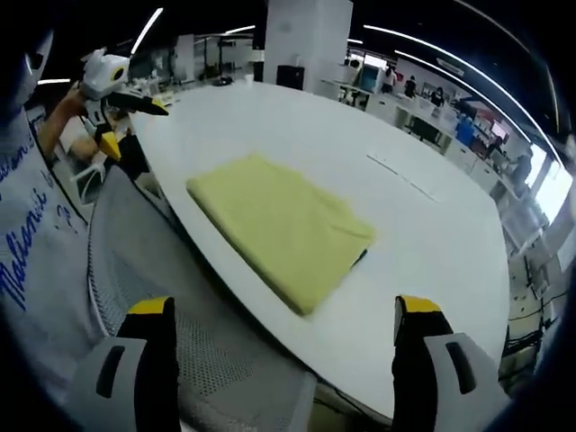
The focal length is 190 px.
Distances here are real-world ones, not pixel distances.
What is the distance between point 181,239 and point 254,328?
8.51 inches

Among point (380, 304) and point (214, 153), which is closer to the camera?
point (380, 304)

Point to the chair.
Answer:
(144, 261)

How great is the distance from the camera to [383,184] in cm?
47.9

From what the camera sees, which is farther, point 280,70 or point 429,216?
point 280,70

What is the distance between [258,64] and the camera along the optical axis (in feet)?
9.130

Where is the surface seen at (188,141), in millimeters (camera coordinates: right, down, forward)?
(-328, -255, 557)

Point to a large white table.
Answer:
[432,225]

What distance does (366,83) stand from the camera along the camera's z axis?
1.861 m

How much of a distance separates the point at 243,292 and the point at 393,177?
523 millimetres

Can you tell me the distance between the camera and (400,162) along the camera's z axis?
592 millimetres

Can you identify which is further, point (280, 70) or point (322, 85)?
point (322, 85)

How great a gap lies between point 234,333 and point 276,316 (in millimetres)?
66

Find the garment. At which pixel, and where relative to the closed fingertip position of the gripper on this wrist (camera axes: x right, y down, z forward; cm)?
[280, 227], offset (-1.9, -3.5, 21.8)

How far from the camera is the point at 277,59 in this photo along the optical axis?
2404 millimetres

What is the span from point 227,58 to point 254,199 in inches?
253.69

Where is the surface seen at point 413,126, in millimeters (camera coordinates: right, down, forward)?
(2157, -1503, 2383)

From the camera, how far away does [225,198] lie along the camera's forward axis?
1.254 feet

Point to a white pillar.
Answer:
[306, 40]

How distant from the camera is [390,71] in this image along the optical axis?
2.859 m

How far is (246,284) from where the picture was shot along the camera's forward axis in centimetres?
26.8
